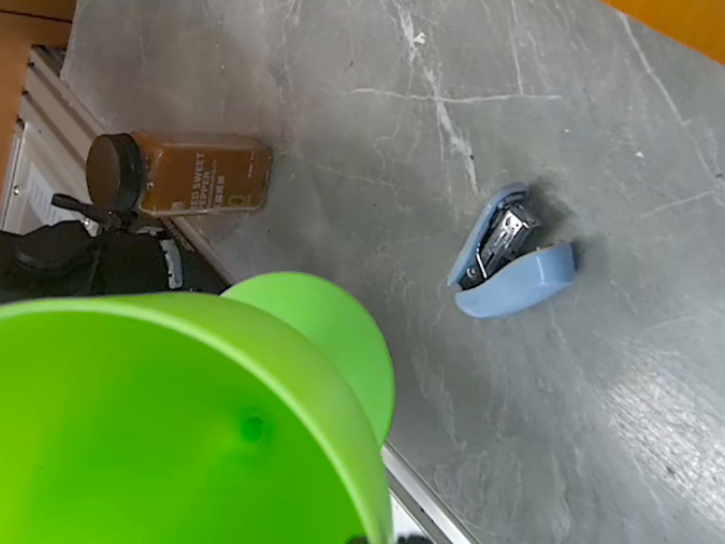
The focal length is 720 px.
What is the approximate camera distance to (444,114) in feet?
1.23

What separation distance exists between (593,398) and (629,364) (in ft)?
0.08

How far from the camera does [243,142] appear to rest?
46.9cm

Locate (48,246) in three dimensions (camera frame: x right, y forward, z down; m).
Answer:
(-0.197, 0.467, -0.018)

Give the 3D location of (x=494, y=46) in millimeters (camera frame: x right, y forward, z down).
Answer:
(66, 348, -106)

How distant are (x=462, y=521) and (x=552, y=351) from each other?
10.5 centimetres

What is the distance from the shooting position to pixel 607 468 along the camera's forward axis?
1.094 ft

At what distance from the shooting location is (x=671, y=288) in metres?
0.30

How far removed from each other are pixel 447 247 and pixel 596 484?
126 mm

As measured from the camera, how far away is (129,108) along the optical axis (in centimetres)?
59.8

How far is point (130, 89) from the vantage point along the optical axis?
596mm

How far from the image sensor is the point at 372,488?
3.93 inches

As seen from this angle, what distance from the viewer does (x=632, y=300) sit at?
12.43 inches

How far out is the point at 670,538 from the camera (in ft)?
1.04

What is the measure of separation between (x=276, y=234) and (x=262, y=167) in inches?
1.67

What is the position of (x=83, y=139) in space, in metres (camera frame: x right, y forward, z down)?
(-0.249, 0.647, -0.114)

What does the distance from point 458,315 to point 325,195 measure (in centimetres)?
11.5

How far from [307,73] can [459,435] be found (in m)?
0.22
